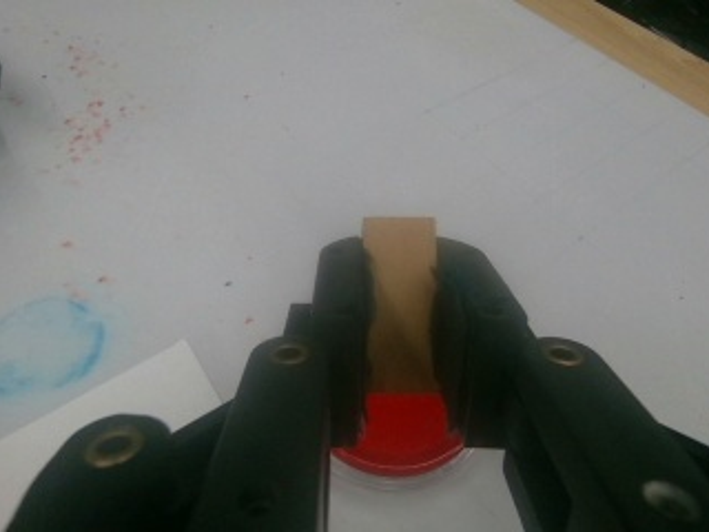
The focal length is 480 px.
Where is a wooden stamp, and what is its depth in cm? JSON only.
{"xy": [399, 291], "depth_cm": 10.0}
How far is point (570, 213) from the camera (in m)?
0.256
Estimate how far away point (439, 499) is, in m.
0.174
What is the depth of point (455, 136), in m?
0.286
